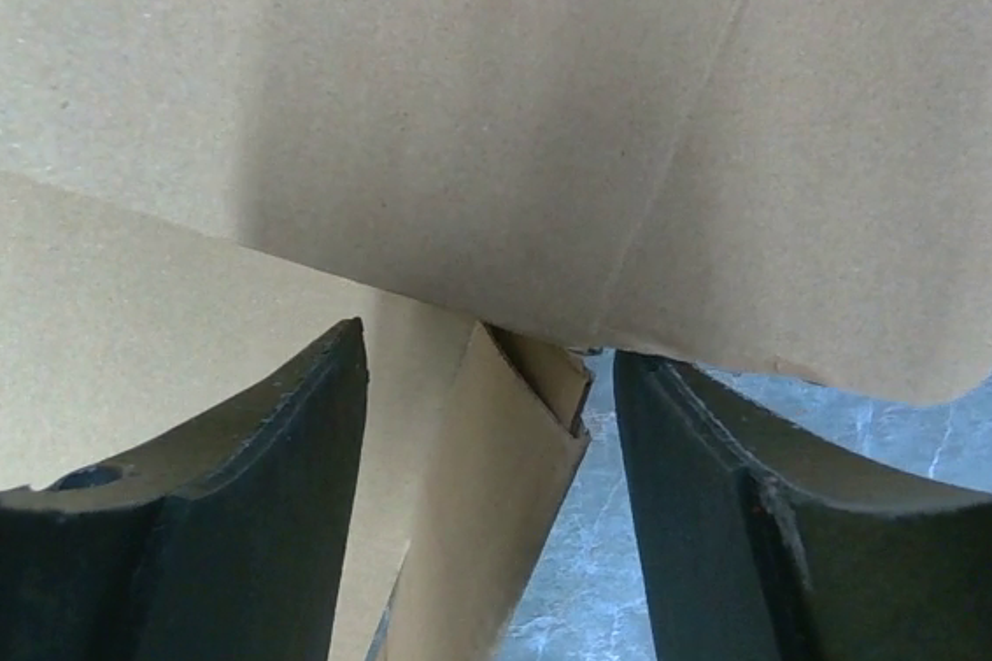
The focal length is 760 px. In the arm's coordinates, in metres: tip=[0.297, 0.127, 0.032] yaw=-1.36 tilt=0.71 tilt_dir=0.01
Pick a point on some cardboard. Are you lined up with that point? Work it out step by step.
Cardboard: pixel (2, 325)
Spot straight below the gripper: (489, 334)
Gap right in the image ~ -0.099 m
Gap up in the image ~ -0.001 m
Image right, in the arm's axes = (cos(yaw), sin(yaw)) = (cos(-1.36), sin(-1.36)) = (0.209, -0.978)
Image up, in the arm's axes = (-sin(yaw), cos(yaw)) = (0.978, 0.209)
Move = gap right * image right + gap up * image up = -0.099 * (0.209, -0.978) + (-0.001) * (0.978, 0.209) = (-0.022, 0.097) m
Goal = tip + move = (0.297, 0.127) + (-0.022, 0.097) = (0.275, 0.224) m
Length of the move = sqrt((-0.022)**2 + 0.097**2) = 0.099 m
Lined up (within 0.02 m)? 0.099 >= 0.02, so no
